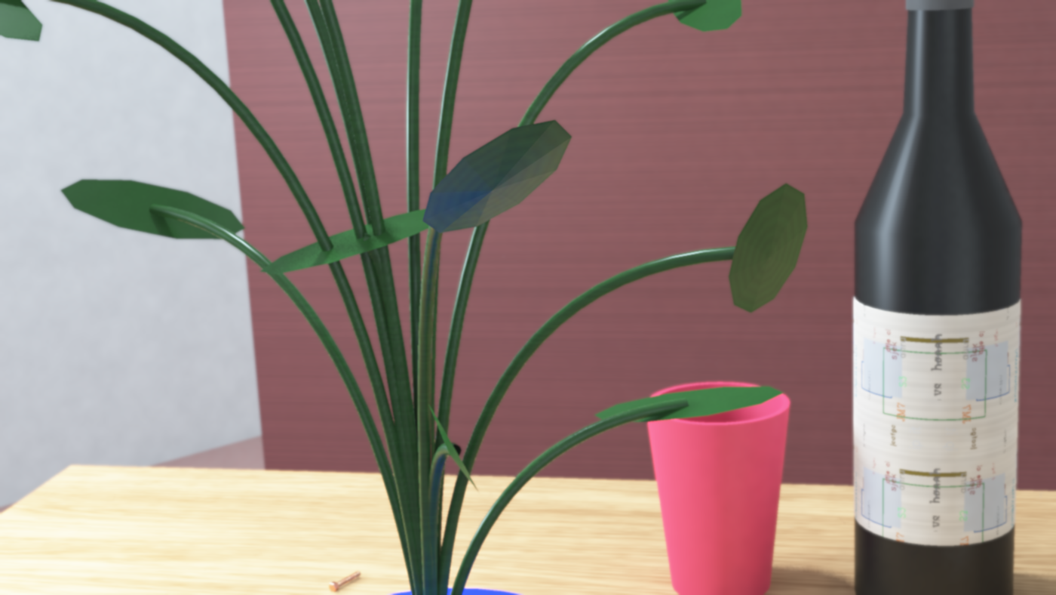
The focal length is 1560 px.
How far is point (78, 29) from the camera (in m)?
3.51
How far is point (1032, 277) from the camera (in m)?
1.21
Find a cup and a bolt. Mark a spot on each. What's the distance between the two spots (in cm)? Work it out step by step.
Cup: at (720, 494), depth ≈ 74.7 cm
Bolt: at (344, 581), depth ≈ 81.0 cm
Offset across the image ≈ 19.5 cm
Depth offset = 81.0 − 74.7 = 6.3 cm
Straight-line distance = √(offset across the image² + depth offset²) = √(19.5² + 6.3²) = 20.5 cm
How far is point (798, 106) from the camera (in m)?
1.21
